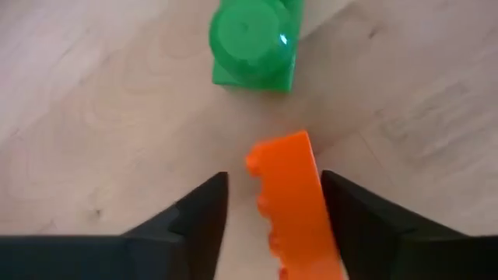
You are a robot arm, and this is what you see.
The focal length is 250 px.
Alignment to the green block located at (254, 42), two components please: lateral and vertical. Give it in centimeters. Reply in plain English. Needs 0.9 centimetres left and 5.8 centimetres up to point at the green block located at (254, 42).
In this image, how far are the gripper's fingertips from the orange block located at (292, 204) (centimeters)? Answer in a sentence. The orange block located at (292, 204) is 2.3 centimetres away.
